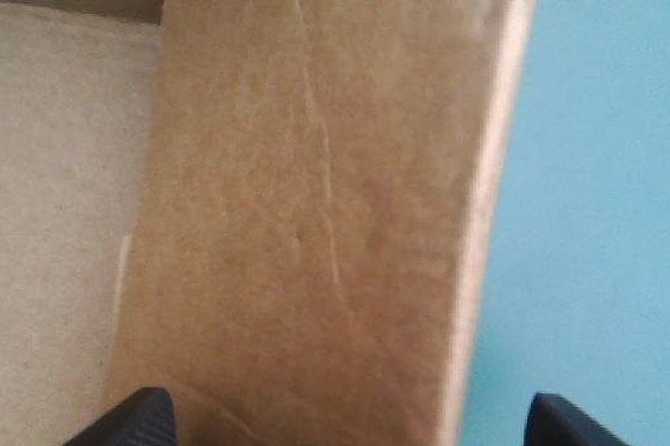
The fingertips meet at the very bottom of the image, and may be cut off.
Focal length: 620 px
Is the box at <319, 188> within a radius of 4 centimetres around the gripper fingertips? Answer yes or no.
No.

